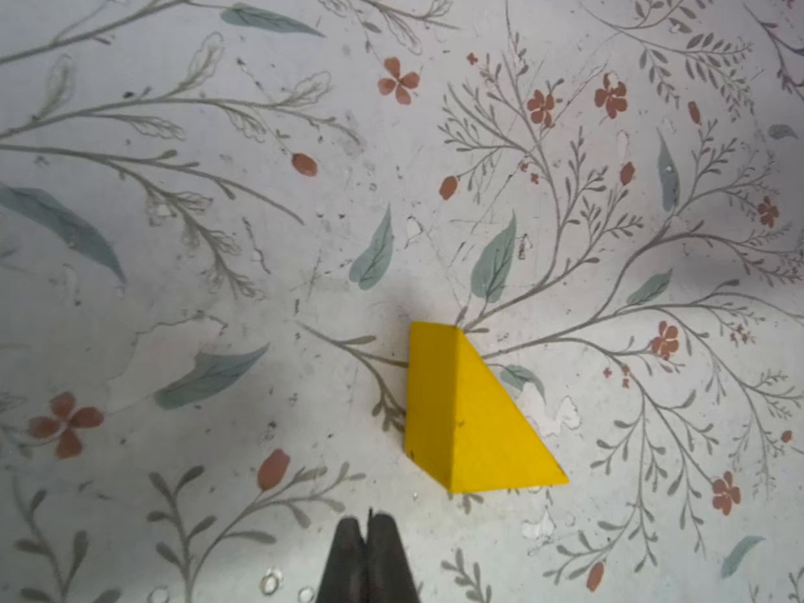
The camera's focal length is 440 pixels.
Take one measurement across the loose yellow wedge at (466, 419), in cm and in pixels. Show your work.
True size ≈ 3.6 cm
Edge pixels: (411, 459), (506, 391)
Size in the image = √((506 − 411)² + (459 − 391)²) = 117 px
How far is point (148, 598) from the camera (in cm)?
11.8
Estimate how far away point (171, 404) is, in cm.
12.0
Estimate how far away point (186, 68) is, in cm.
12.3
